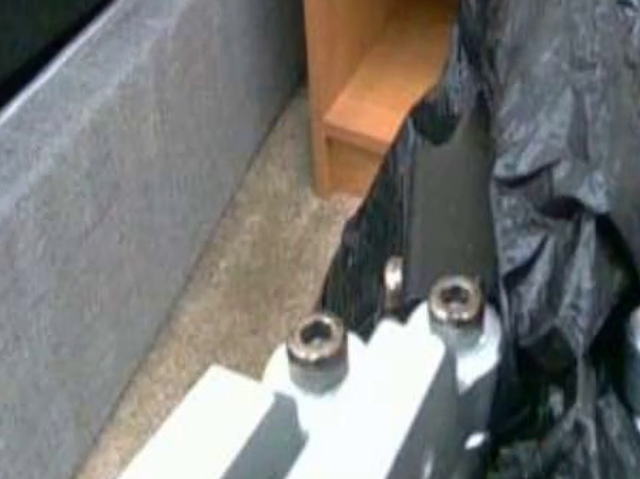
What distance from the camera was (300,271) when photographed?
62.6 cm

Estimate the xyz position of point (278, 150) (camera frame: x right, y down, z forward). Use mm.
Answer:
(-39, -69, 718)

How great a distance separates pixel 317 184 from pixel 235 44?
4.87 inches

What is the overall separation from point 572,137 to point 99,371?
1.558ft

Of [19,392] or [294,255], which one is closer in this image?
[19,392]

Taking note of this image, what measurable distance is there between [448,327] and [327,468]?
0.083 feet

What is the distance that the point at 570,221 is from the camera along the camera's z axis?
0.093m

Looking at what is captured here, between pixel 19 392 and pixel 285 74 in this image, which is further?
pixel 285 74

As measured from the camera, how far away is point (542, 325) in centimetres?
9.0

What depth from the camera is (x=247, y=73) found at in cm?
64.7

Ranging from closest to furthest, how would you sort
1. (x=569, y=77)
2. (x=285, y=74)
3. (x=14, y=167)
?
(x=569, y=77) → (x=14, y=167) → (x=285, y=74)

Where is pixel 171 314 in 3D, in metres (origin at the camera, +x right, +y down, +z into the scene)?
(-0.115, 0.043, 0.603)

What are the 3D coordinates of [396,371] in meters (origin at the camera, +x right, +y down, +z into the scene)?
(0.009, 0.012, 0.085)

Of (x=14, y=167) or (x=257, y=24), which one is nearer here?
(x=14, y=167)

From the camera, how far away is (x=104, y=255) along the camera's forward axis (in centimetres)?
51.0

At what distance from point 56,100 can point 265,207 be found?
237mm

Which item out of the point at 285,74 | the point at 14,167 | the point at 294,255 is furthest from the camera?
the point at 285,74

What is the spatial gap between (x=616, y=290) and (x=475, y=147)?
35mm

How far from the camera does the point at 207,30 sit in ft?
1.895

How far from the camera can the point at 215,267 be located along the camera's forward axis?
2.073ft

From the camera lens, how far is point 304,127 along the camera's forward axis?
0.735 m

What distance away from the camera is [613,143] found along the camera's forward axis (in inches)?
3.70

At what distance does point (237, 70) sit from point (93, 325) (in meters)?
0.209
